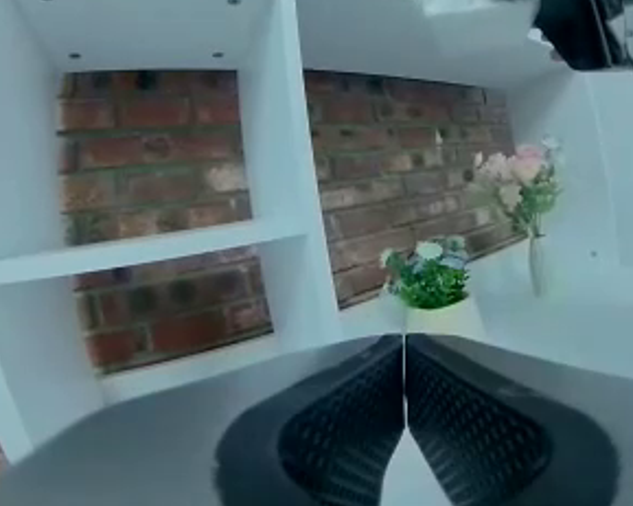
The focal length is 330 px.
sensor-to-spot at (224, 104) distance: 54.0 centimetres.
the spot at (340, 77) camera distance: 61.7 centimetres.
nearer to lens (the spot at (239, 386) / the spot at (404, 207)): The spot at (239, 386).
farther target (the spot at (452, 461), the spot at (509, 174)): The spot at (509, 174).
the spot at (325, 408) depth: 8.2 centimetres.
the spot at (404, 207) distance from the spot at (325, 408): 66.5 centimetres.
